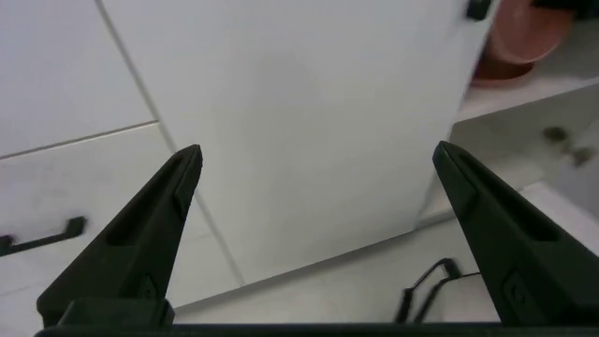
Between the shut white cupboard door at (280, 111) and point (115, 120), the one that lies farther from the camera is the shut white cupboard door at (280, 111).
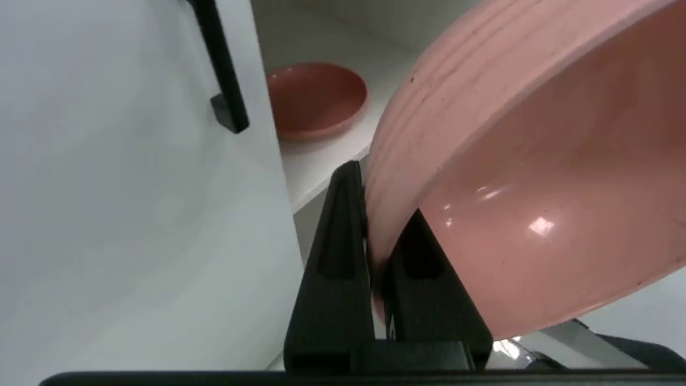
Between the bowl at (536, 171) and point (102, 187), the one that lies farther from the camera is point (102, 187).
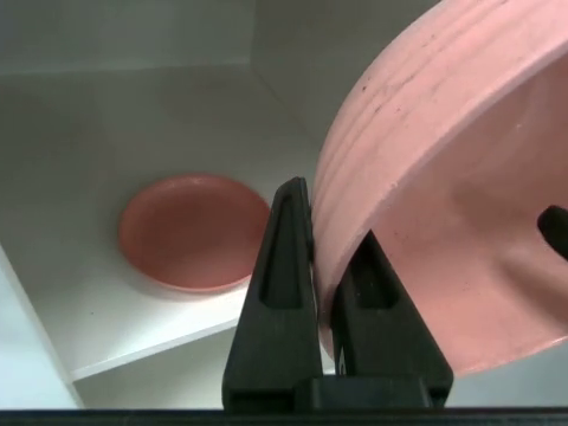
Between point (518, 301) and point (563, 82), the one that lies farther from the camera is point (518, 301).
